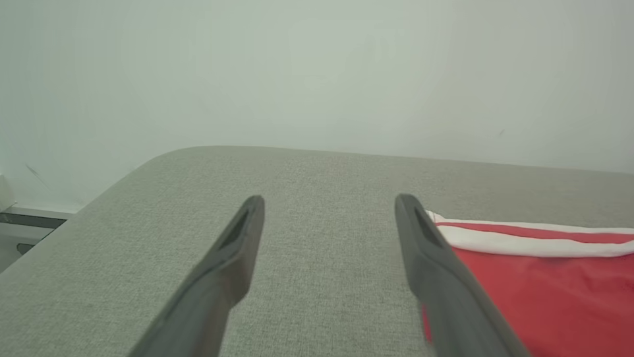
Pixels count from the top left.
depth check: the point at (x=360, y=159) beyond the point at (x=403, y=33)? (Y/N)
N
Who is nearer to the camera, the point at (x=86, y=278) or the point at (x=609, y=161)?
point at (x=86, y=278)
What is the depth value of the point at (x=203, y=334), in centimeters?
6.6
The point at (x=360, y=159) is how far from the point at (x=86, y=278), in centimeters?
33.7
